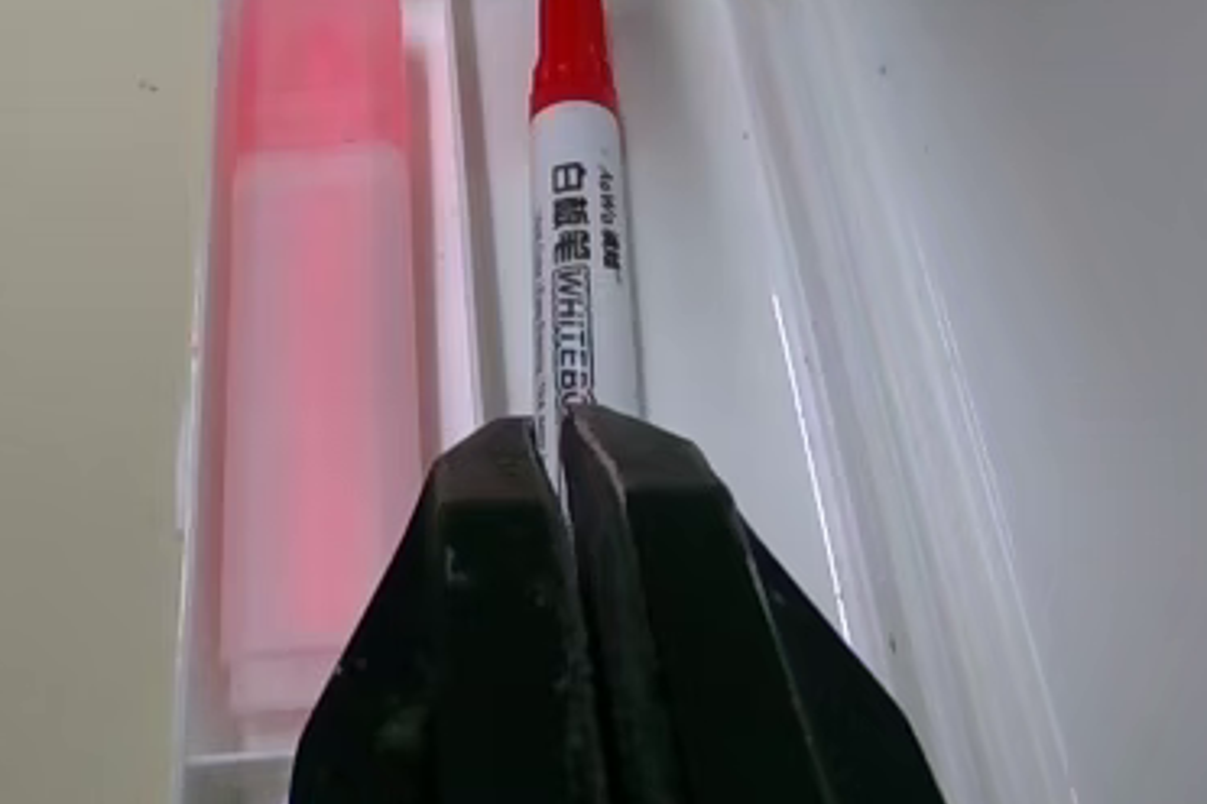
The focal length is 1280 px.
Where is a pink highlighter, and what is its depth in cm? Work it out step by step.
Location: (319, 403)
Opposite edges: (228, 358), (416, 358)
Span in the image = 416 - 228 = 188 px
Real span ≈ 2.6 cm
Distance from the camera = focal length × real span / span in the image = 1280 × 2.6 / 188 = 17.7 cm
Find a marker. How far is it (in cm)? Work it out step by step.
Location: (585, 354)
Opposite edges: (532, 222), (626, 220)
Span in the image = √((626 - 532)² + (222 - 220)²) = 94 px
Real span ≈ 1.3 cm
Distance from the camera = focal length × real span / span in the image = 1280 × 1.3 / 94 = 17.7 cm
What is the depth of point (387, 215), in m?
0.188
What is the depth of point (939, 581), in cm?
16.6
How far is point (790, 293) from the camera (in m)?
0.195
